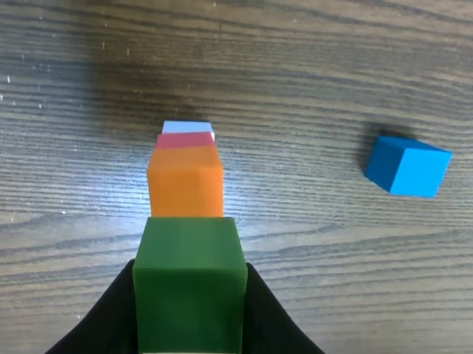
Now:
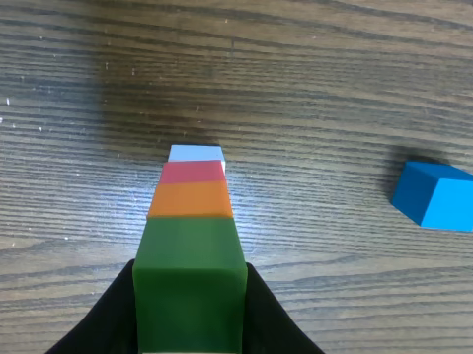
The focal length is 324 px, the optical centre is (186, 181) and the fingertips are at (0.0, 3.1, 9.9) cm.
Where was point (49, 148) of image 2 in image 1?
[48, 125]
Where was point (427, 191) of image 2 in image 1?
[395, 162]
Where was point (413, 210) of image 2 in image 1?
[383, 180]
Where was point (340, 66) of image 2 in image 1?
[318, 48]
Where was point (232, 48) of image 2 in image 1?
[220, 30]
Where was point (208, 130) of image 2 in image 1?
[198, 107]
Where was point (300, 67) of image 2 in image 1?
[282, 48]
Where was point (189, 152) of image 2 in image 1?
[180, 128]
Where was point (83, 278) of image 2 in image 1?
[80, 251]
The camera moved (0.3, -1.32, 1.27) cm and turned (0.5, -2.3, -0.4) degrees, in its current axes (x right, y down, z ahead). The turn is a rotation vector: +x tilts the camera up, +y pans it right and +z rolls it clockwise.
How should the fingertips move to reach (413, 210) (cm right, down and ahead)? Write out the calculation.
Match in image 1: (383, 180)
Lens distortion: small
With the camera's turn undone = (383, 180) rotated by (-0.5, 2.3, 0.4) degrees = (401, 184)
Shift in y = 184 - 210 = -26 px
Pixels from centre = 184 - 181 = 3 px
Depth = (focal length · move down - pixels from centre · move ahead) / shift = (324 · (-1.32) - 3 · 1.27) / (-26) = (-427.68 - 3.81) / (-26) = -431.49 / (-26) = 16.6 cm
Right of the camera = (x - centre x) · depth / focal length = (413 - 186) · 16.6 / 324 = 11.6 cm
Down from the camera = (y - centre y) · depth / focal length = (210 - 181) · 16.6 / 324 = 1.5 cm
From the fingertips = (right, down, depth) - fingertips = (11.6, 1.5, 16.6) - (0.0, 3.1, 9.9) = (11.6, -1.6, 6.7) cm
Between the fingers? no
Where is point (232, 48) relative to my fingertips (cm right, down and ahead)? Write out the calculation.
Match in image 1: (220, 30)
Lens distortion: small
With the camera's turn undone = (220, 30) rotated by (-0.5, 2.3, 0.4) degrees = (234, 33)
Shift in y = 33 - 48 = -15 px
Pixels from centre = 33 - 181 = -148 px
Depth = (focal length · move down - pixels from centre · move ahead) / shift = (324 · (-1.32) - (-148) · 1.27) / (-15) = (-427.68 - (-187.96)) / (-15) = -239.72 / (-15) = 16.0 cm
Right of the camera = (x - centre x) · depth / focal length = (232 - 186) · 16.0 / 324 = 2.3 cm
Down from the camera = (y - centre y) · depth / focal length = (48 - 181) · 16.0 / 324 = -6.6 cm
From the fingertips = (right, down, depth) - fingertips = (2.3, -6.6, 16.0) - (0.0, 3.1, 9.9) = (2.3, -9.7, 6.1) cm
Between the fingers? no
